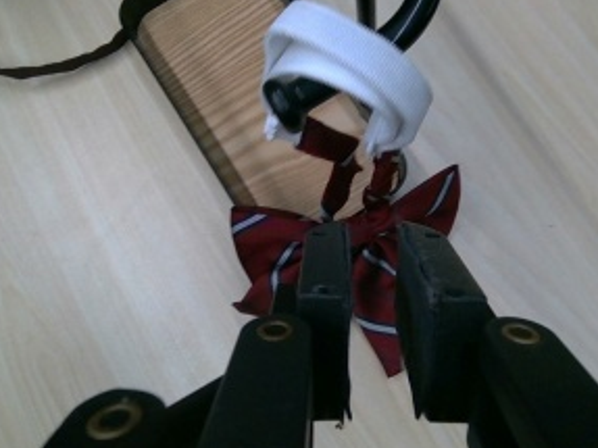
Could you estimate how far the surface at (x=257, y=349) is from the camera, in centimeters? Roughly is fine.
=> I'd estimate 7 cm.
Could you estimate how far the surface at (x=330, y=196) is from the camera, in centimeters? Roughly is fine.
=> I'd estimate 23 cm.
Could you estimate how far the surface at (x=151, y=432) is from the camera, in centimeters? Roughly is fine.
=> I'd estimate 6 cm.
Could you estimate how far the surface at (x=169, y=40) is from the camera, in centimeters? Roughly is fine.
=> I'd estimate 31 cm.
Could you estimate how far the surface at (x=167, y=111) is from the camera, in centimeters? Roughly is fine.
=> I'd estimate 31 cm.
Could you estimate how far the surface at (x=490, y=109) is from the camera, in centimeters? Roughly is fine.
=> I'd estimate 29 cm.
